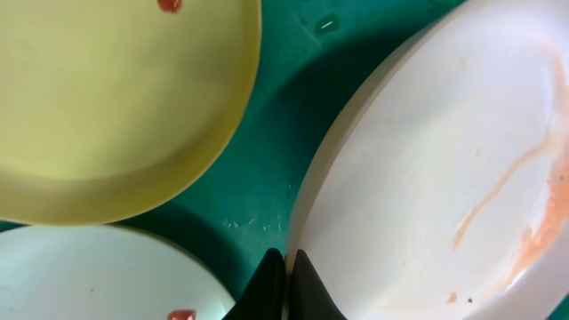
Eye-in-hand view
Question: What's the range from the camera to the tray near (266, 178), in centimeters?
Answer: It's 16.5 cm away.

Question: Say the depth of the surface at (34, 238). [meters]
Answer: Depth: 0.161 m.

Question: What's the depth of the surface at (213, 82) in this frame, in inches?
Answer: It's 5.7 in away.

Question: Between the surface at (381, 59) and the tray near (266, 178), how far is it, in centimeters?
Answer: Just about 8.9 cm.

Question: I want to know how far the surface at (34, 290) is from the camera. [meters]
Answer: Looks like 0.172 m.

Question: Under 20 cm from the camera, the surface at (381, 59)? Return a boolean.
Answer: True

